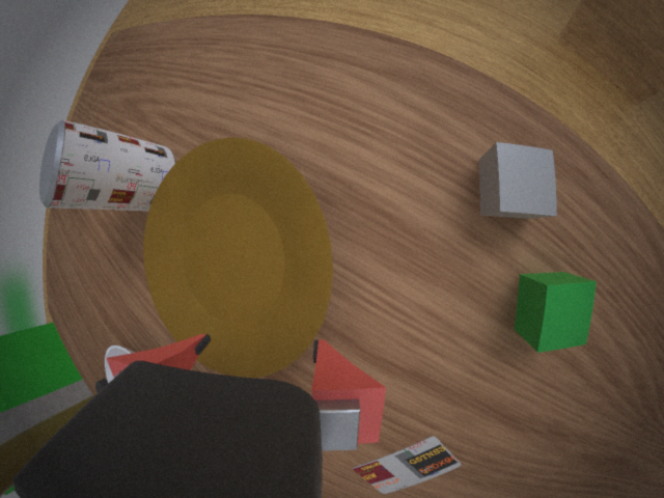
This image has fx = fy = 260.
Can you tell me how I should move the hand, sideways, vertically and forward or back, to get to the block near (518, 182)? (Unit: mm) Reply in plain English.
133 mm right, 85 mm up and 9 mm back to reach the block near (518, 182).
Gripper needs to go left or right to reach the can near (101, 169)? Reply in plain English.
Hmm, left.
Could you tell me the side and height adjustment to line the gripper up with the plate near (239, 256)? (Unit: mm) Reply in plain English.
Approximately 31 mm left and 32 mm up.
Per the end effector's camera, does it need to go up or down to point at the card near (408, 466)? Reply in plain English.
Down, in its own frame.
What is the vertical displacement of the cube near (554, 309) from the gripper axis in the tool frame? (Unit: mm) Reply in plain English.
Jog 20 mm up.
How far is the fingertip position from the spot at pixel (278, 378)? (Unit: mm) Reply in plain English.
About 86 mm from the spot at pixel (278, 378).
